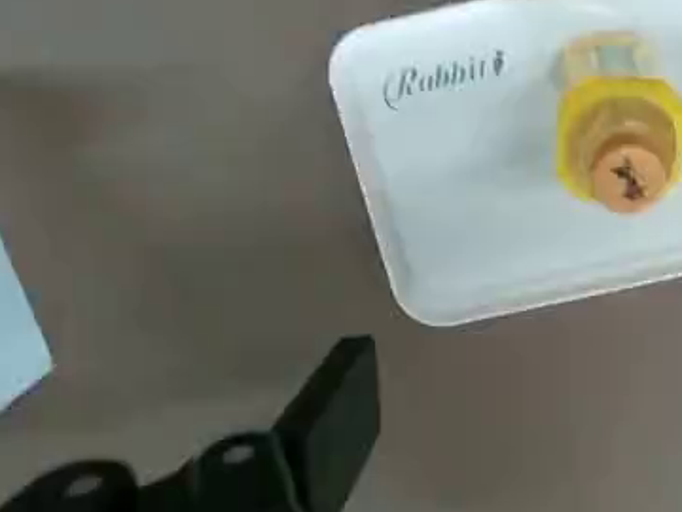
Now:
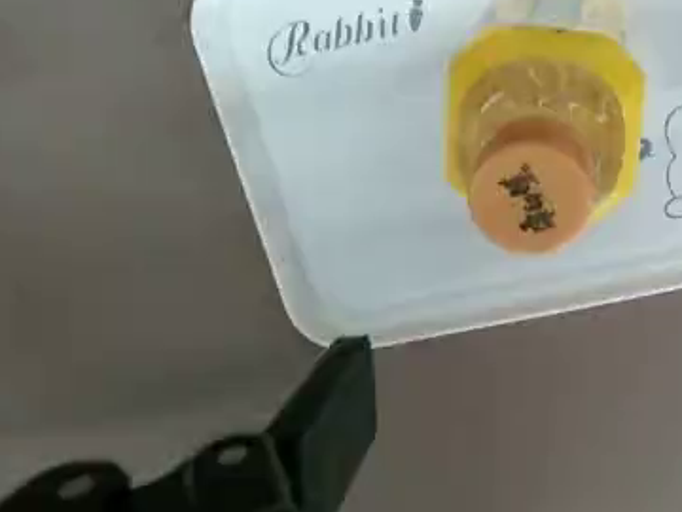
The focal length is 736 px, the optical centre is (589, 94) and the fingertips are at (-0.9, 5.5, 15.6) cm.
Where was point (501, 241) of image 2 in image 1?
[612, 207]
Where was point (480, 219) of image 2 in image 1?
[599, 195]
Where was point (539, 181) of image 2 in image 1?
[635, 170]
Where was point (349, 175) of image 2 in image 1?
[445, 186]
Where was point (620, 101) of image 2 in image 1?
[675, 123]
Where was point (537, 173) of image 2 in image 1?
[633, 165]
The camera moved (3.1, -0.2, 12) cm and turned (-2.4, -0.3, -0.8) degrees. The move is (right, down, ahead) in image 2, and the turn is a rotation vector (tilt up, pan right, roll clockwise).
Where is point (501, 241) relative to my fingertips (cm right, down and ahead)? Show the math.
Match in image 1: (612, 207)
Lens distortion: small
Corrected for the turn = (612, 207) rotated by (2.4, 0.3, 0.8) degrees = (614, 176)
Parallax in x = 614 - 501 = 113 px
Pixels from centre = 614 - 589 = 25 px
Depth = (focal length × move right - pixels from centre × move ahead) / parallax = (736 × 3.1 - 25 × 12) / 113 = (2281.6 - 300) / 113 = 1981.6 / 113 = 17.5 cm
Right of the camera = (x - centre x) × depth / focal length = (501 - 589) × 17.5 / 736 = -2.1 cm
Down from the camera = (y - centre y) × depth / focal length = (241 - 94) × 17.5 / 736 = 3.5 cm
Offset = (right, down, depth) - fingertips = (-2.1, 3.5, 17.5) - (-0.9, 5.5, 15.6) = (-1.2, -2.0, 1.9) cm
Is that point where the fingertips would close? no
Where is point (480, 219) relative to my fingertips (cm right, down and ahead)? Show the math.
Match in image 1: (599, 195)
Lens distortion: small
Corrected for the turn = (599, 195) rotated by (2.4, 0.3, 0.8) degrees = (602, 164)
Parallax in x = 602 - 480 = 122 px
Pixels from centre = 602 - 589 = 13 px
Depth = (focal length × move right - pixels from centre × move ahead) / parallax = (736 × 3.1 - 13 × 12) / 122 = (2281.6 - 156) / 122 = 2125.6 / 122 = 17.4 cm
Right of the camera = (x - centre x) × depth / focal length = (480 - 589) × 17.4 / 736 = -2.6 cm
Down from the camera = (y - centre y) × depth / focal length = (219 - 94) × 17.4 / 736 = 3.0 cm
Offset = (right, down, depth) - fingertips = (-2.6, 3.0, 17.4) - (-0.9, 5.5, 15.6) = (-1.7, -2.5, 1.8) cm
Is that point where the fingertips would close? no
